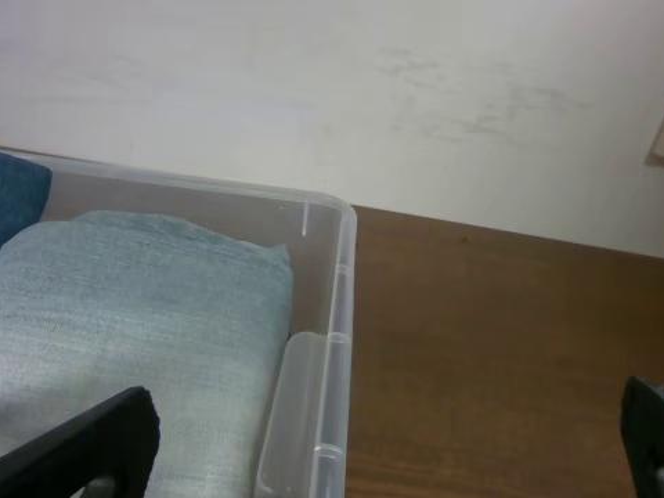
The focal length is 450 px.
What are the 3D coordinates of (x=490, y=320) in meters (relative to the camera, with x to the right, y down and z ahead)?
(0.157, 0.071, 0.433)

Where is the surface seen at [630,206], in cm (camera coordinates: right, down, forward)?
(41.0, -5.8, 58.2)

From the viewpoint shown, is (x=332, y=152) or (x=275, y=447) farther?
(x=332, y=152)

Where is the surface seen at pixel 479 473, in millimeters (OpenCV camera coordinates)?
(96, 146, 283)

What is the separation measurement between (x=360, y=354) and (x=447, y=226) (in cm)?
31.1

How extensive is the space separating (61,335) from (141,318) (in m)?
0.03

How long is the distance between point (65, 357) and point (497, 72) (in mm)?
531

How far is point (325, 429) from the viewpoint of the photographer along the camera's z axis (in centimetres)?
13.9

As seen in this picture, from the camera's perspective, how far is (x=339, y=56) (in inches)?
21.81

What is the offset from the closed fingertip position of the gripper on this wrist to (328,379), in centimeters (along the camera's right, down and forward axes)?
(-0.9, 1.1, 6.2)

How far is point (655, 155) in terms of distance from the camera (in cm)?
54.4

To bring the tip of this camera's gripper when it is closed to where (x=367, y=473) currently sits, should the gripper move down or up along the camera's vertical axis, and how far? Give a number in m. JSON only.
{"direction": "down", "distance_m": 0.105}

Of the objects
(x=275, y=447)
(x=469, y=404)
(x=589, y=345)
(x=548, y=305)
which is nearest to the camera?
(x=275, y=447)

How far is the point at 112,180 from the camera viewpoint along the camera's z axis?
29.7cm

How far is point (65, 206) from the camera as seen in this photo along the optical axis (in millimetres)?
292

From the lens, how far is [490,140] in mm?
573

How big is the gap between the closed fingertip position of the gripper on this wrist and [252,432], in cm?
11.0

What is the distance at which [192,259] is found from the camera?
24.5cm

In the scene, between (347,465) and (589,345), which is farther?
(589,345)

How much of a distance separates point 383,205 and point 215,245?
409 millimetres

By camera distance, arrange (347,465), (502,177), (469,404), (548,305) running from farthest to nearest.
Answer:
(502,177) > (548,305) > (469,404) > (347,465)

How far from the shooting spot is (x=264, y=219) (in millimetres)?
302

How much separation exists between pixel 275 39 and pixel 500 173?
336 mm

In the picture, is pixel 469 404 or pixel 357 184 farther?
pixel 357 184

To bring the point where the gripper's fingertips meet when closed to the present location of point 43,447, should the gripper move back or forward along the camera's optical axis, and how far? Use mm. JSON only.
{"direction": "back", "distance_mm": 22}

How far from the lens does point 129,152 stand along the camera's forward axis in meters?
0.66

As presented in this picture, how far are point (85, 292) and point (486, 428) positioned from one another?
269mm
